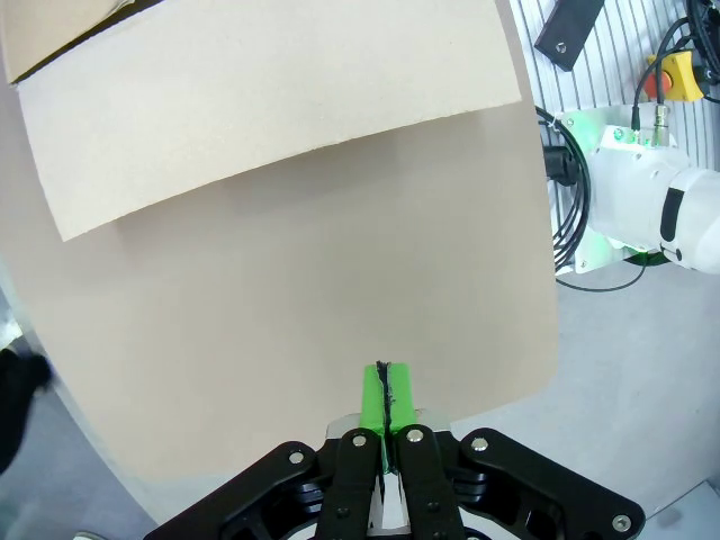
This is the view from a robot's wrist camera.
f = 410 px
Prompt: Which has the lower depth value, point (132, 397) or point (199, 165)?
Response: Point (199, 165).

Prompt: Find the distance between point (226, 153) and point (52, 206). Use cm.
Response: 13.9 cm.

Prompt: If I'm looking through this camera, how far away is point (52, 206) (cm)?
Response: 22.5 cm.

Prompt: What's the distance between point (132, 397) and point (585, 55) (cm)?
Response: 74.1 cm.

